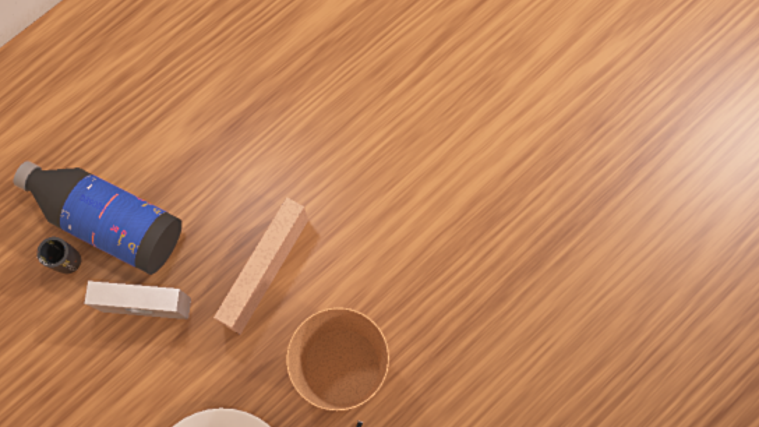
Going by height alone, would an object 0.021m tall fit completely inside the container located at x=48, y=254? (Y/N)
Y

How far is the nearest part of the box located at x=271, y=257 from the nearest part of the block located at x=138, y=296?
~0.038m

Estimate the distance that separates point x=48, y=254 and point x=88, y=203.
~0.081m

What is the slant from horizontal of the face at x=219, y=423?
~26°

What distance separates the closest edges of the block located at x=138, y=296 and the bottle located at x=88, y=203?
~0.017m

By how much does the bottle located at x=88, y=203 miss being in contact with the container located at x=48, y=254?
~0.009m

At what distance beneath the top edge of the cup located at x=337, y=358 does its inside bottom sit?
~0.095m

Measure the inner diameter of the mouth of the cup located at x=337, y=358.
~0.096m

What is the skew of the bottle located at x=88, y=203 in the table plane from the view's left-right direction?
~27°

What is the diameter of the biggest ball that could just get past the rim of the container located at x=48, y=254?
~0.026m

